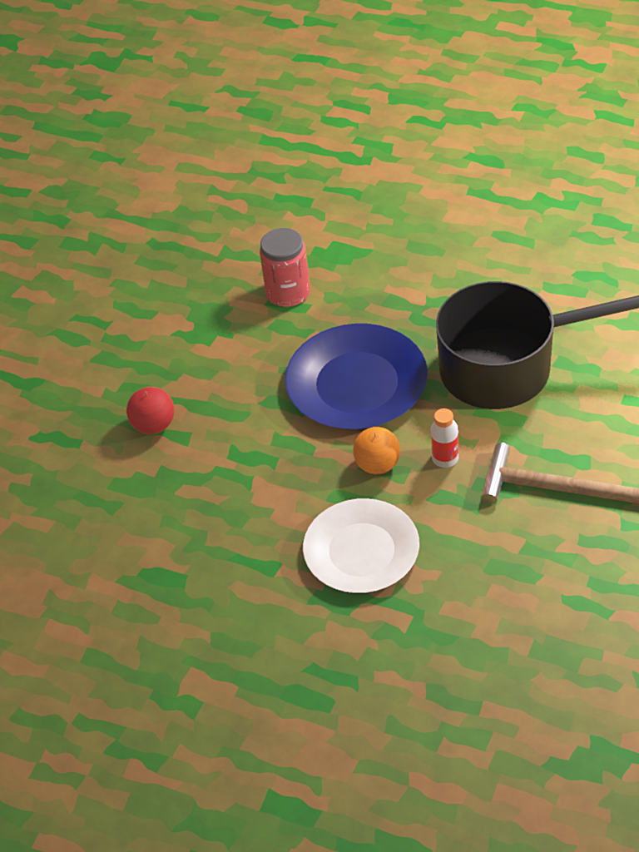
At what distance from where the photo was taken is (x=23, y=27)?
3.621 meters

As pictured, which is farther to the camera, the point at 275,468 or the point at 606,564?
the point at 275,468

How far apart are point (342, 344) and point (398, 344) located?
101 millimetres

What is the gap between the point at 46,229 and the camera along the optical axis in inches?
124.83

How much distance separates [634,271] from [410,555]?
2.505ft

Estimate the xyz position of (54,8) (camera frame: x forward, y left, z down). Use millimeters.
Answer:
(3660, 602, -948)

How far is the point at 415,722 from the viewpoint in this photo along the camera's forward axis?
7.827ft

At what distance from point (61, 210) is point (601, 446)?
1198 mm

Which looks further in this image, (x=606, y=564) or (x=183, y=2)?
(x=183, y=2)

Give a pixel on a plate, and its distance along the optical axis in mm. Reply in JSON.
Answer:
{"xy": [361, 545], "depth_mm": 2600}

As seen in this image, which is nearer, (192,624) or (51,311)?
(192,624)

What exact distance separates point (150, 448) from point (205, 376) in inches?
7.23

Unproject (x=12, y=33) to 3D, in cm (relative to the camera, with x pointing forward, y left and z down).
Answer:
(361.0, 68.7, -87.9)

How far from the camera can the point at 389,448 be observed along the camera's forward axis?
2653 millimetres

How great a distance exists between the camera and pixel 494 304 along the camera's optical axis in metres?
2.849

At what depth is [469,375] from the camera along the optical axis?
2.721m

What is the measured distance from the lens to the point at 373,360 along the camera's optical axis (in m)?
2.863

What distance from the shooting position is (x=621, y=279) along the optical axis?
294.9cm
